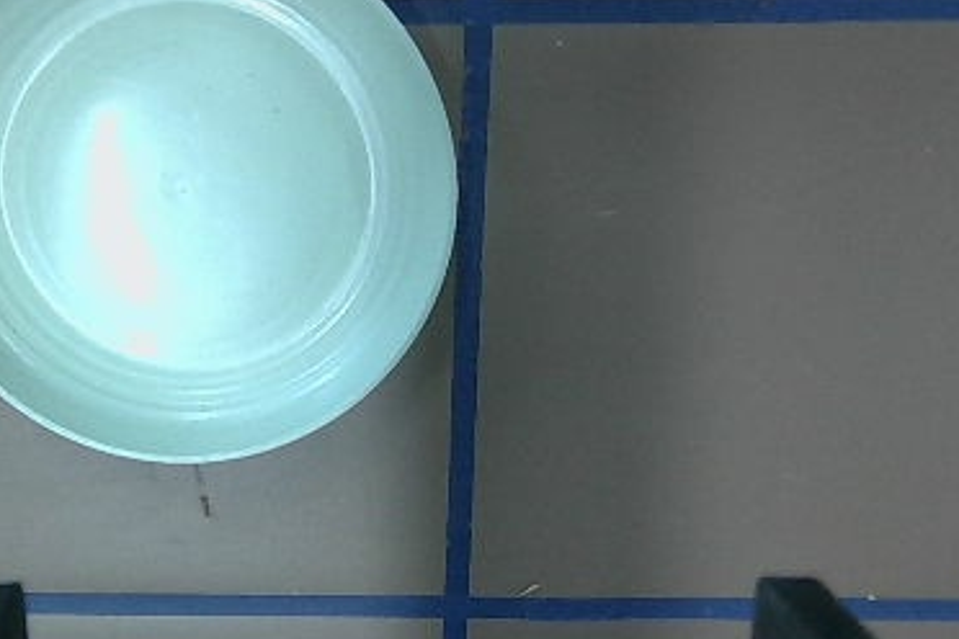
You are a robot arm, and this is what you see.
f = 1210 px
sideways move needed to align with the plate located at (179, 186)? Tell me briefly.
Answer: My estimate is 63 millimeters left.
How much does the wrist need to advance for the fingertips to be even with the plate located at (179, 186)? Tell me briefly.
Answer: Estimated 295 millimeters.
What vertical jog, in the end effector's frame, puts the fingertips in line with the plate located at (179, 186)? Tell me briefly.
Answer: Looks like 25 millimeters up.
